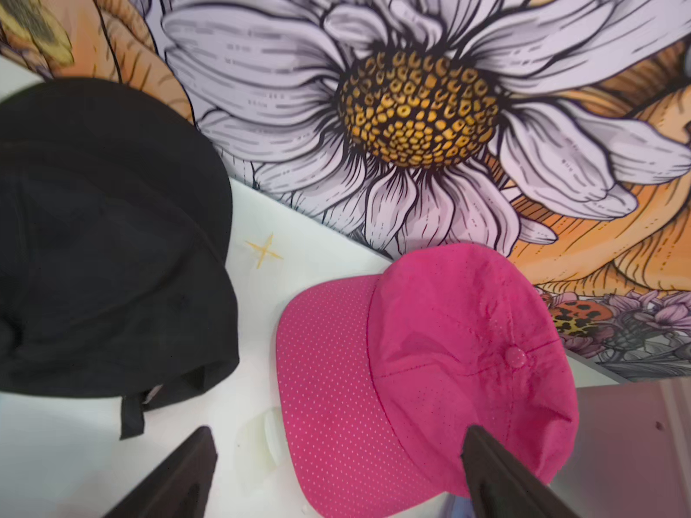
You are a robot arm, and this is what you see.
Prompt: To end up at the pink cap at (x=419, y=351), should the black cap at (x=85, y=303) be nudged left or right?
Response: right

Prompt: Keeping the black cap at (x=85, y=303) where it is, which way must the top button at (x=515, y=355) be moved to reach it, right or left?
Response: left

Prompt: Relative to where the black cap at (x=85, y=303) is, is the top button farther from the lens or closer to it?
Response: farther

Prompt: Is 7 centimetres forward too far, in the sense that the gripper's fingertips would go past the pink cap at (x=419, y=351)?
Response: No

